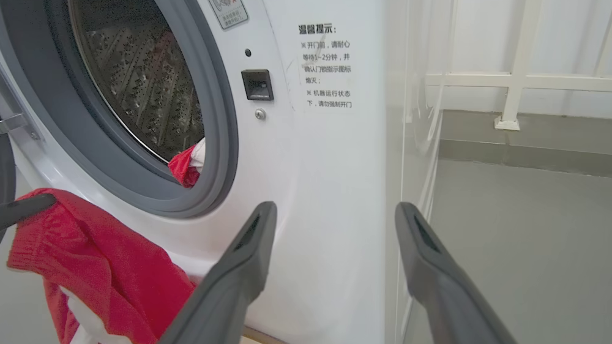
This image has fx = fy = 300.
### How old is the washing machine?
I can't tell its age from the photo.

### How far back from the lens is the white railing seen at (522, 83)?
0.802 meters

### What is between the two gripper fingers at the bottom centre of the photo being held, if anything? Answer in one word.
Nothing

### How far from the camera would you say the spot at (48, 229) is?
0.239 meters

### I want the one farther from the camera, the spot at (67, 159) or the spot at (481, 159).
the spot at (481, 159)

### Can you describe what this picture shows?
An open gripper is in front of a white front-loading washing machine with its door open, while red and white cloth hangs at the left and more cloth sits at the edge of the drum.

